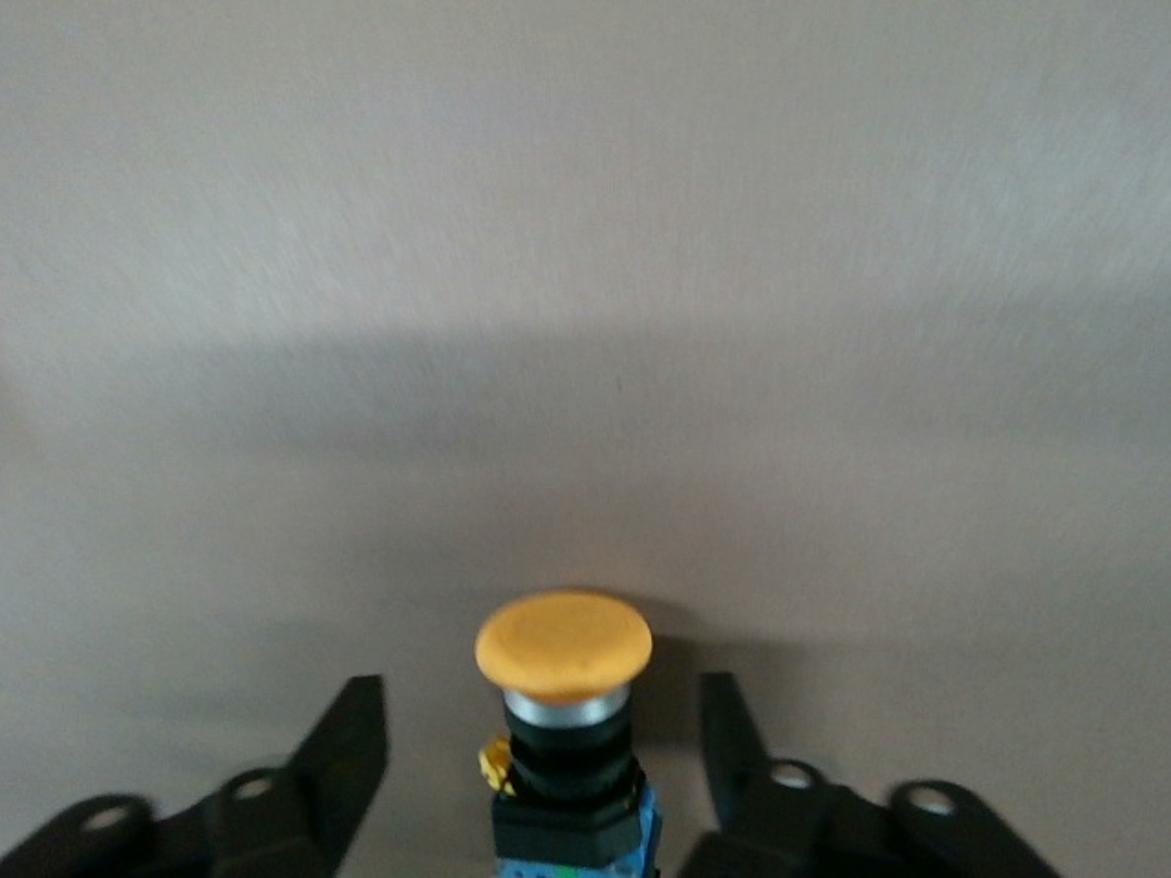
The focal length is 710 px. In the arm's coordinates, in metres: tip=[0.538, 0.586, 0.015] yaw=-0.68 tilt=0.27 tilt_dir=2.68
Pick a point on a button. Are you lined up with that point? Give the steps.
Button: at (562, 646)
Going straight down, the gripper lands at: (543, 699)
Offset right in the image ≈ 0.008 m
Offset up in the image ≈ 0.018 m
Image right, in the arm's axes = (cos(yaw), sin(yaw)) = (cos(-0.68), sin(-0.68)) = (0.778, -0.629)
Image up, in the arm's axes = (-sin(yaw), cos(yaw)) = (0.629, 0.778)
Move = offset right · image right + offset up · image up = 0.008 · (0.778, -0.629) + 0.018 · (0.629, 0.778) = (0.018, 0.009) m
Target = tip + move = (0.538, 0.586) + (0.018, 0.009) = (0.556, 0.595) m
Distance to move = √(0.018² + 0.009²) = 0.02012 m
Lined up (within 0.02 m)? 0.02012 ≥ 0.02, so no
